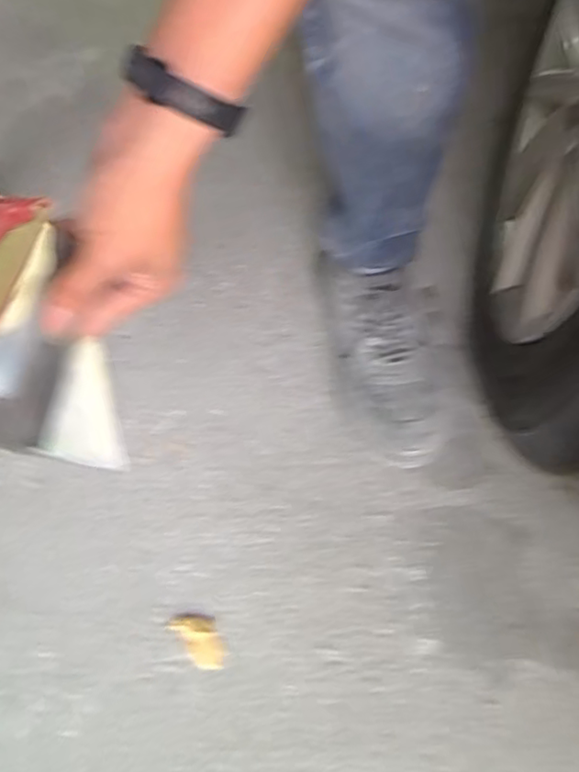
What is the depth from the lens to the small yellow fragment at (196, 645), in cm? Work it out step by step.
Edges: (182, 613), (220, 669)
Real size across the view: about 5.9 cm
Size in pixels = sqrt((220 - 182)^2 + (669 - 613)^2) = 68 px
Focal length: about 620 px
Depth = focal length * real size / size in pixels = 620 * 5.9 / 68 = 53.8 cm
